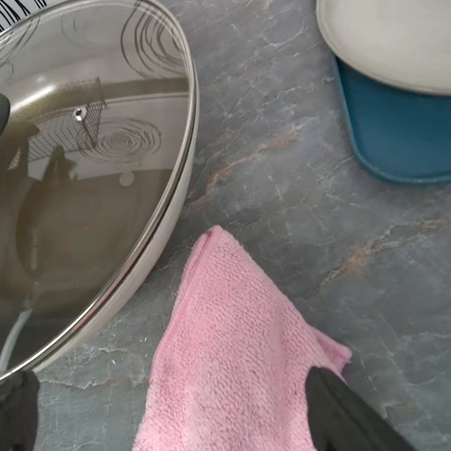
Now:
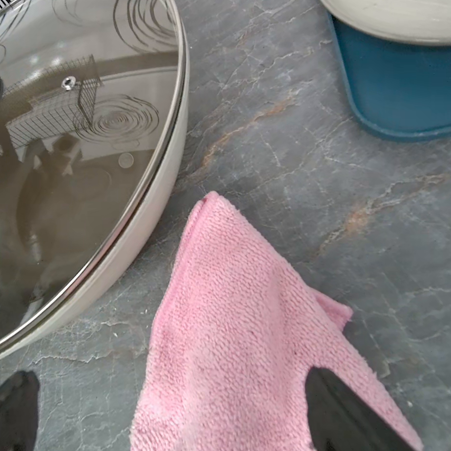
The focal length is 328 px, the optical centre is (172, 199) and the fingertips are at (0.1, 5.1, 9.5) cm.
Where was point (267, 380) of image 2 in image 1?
[267, 421]
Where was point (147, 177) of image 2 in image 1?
[159, 212]
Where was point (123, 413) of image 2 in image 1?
[119, 444]
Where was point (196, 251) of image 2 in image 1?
[200, 285]
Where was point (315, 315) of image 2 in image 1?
[315, 355]
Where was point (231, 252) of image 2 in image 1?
[235, 289]
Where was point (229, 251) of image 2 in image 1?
[233, 288]
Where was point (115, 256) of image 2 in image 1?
[121, 292]
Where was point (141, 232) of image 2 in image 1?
[149, 262]
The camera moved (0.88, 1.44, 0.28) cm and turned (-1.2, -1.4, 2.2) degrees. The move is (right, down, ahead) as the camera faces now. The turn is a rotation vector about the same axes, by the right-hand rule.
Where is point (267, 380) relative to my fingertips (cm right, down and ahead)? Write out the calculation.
Match in image 1: (267, 421)
Lens distortion: small, but non-square pixels can throw off triangulation
Depth ≈ 16.2 cm
Right of the camera ≈ 4.7 cm
Down from the camera ≈ 8.4 cm
Offset = (right, down, depth) - fingertips = (4.7, 8.4, 16.2) - (0.1, 5.1, 9.5) = (4.6, 3.3, 6.7) cm
If I closed now, would that point be between the fingertips? no
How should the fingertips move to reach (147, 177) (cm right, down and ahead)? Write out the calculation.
Match in image 1: (159, 212)
Lens distortion: small, but non-square pixels can throw off triangulation
Depth ≈ 16.4 cm
Right of the camera = (x - centre x) * depth / focal length = (147 - 172) * 16.4 / 328 = -1.2 cm
Down from the camera = (y - centre y) * depth / focal length = (177 - 199) * 16.4 / 328 = -1.1 cm
Offset = (right, down, depth) - fingertips = (-1.2, -1.1, 16.4) - (0.1, 5.1, 9.5) = (-1.3, -6.2, 6.9) cm
If I closed now, would that point be between the fingertips? no
